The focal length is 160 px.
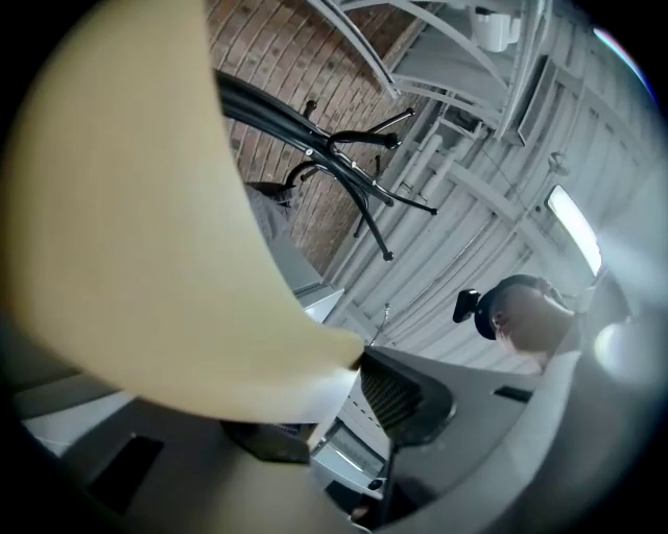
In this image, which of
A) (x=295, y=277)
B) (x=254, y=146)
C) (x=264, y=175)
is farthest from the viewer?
(x=264, y=175)

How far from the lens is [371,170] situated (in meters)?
1.134

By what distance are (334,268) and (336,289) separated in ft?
4.500

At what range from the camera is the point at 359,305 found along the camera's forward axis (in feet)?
7.080

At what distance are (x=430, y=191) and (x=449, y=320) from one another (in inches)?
53.16

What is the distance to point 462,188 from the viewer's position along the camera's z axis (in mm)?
1166

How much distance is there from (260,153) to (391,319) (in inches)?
81.02

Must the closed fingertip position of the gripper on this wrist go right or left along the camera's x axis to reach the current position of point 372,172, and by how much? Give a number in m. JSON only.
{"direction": "right", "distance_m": 0.284}

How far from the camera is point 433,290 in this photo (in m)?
1.539

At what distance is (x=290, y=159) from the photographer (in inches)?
26.11

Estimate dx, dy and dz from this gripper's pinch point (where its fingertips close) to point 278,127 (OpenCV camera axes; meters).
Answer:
(-0.086, -0.242, 0.051)

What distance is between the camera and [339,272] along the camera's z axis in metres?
1.737

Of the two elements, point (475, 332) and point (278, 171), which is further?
point (475, 332)

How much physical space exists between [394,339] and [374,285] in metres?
0.784

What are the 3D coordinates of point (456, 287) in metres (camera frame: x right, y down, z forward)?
(1.234, 0.194, 1.388)

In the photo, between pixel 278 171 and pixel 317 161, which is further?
pixel 278 171

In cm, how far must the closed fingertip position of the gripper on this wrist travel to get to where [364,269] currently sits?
154.1

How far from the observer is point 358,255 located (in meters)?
1.536

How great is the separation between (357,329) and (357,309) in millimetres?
280

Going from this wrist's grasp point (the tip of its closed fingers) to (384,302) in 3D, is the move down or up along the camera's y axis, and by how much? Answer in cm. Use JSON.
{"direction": "down", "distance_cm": 38.5}

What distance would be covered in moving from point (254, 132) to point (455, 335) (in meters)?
2.315

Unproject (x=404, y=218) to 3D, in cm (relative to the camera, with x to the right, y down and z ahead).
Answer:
(56.1, -41.5, 121.2)

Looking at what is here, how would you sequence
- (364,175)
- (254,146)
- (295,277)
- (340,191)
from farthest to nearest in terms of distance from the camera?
(340,191) > (254,146) > (295,277) > (364,175)

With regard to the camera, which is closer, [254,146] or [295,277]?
[295,277]

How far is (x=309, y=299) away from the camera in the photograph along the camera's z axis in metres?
0.364

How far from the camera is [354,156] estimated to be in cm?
92.0

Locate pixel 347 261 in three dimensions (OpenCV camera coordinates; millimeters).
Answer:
(110, -77, 1642)
